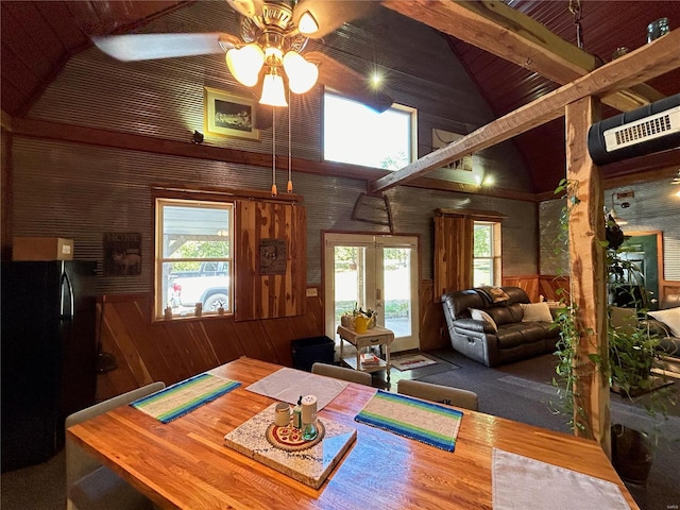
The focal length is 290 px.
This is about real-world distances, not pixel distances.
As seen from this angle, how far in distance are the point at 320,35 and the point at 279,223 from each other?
2.53 metres

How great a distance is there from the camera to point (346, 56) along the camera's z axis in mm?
4406

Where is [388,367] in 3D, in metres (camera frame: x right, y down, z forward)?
(0.60, 1.39, 3.60)

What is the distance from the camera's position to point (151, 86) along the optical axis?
3.31 m

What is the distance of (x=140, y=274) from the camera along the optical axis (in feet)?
10.5

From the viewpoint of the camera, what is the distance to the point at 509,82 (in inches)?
207

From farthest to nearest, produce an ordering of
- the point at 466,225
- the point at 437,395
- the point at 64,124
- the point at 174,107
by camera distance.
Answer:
1. the point at 466,225
2. the point at 174,107
3. the point at 64,124
4. the point at 437,395

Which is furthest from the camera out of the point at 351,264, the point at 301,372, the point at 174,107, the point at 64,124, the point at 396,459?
the point at 351,264

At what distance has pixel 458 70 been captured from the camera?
545 cm

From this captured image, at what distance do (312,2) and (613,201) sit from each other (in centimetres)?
652

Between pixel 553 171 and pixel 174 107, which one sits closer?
pixel 174 107

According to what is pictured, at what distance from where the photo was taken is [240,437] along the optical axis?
1.25m

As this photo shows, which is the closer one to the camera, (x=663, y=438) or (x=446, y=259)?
(x=663, y=438)

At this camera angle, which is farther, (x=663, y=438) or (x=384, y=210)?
(x=384, y=210)

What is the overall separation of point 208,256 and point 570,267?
11.6 feet

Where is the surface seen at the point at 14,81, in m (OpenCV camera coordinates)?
(-2.78, -1.48, 2.47)

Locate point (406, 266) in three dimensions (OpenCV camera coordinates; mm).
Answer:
(1121, 188, 4895)

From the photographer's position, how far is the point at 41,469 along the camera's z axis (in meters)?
2.14

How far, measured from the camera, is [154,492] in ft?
3.22

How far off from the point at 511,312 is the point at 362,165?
3.46 m

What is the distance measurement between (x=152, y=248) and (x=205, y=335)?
3.82 feet

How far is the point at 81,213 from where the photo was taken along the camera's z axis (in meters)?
2.96

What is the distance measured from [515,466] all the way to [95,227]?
3887 millimetres
